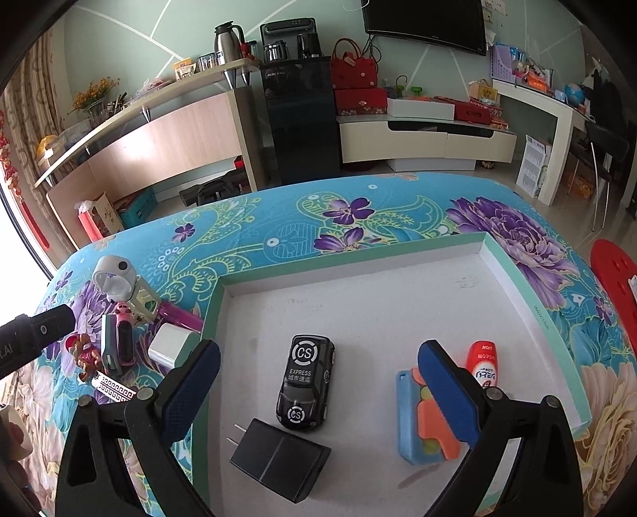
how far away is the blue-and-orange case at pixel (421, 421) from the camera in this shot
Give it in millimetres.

123 mm.

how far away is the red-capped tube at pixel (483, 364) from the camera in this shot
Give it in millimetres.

138 mm.

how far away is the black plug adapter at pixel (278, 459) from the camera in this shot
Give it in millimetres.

112 mm.

